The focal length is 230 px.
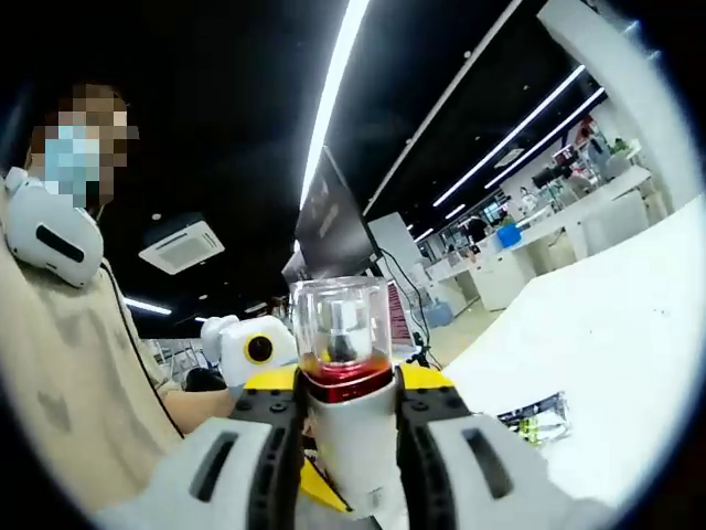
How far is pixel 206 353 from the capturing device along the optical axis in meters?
0.17

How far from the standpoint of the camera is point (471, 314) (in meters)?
3.17

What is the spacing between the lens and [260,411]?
6.4cm

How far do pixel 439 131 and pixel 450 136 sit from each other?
1.086ft

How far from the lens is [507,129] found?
3.15 m

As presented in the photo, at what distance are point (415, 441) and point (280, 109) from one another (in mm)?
2123

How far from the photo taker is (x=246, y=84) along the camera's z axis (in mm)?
1184

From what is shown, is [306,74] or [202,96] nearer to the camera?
[202,96]

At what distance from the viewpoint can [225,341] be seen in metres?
0.16

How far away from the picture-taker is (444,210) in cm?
540.0

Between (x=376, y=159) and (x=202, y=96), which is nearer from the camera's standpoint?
(x=202, y=96)

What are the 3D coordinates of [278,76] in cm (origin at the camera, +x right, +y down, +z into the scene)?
(-54.1, -140.3, 125.0)

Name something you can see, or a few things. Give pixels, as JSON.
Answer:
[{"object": "white table", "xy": [618, 331]}, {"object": "foil sachet", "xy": [535, 417]}]

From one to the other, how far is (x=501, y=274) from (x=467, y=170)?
305.5 centimetres

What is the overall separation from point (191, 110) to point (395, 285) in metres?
1.82

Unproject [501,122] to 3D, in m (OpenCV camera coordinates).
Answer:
(2.678, -2.531, 2.894)

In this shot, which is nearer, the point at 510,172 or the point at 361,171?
the point at 361,171

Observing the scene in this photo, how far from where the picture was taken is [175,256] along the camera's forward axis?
237.0cm
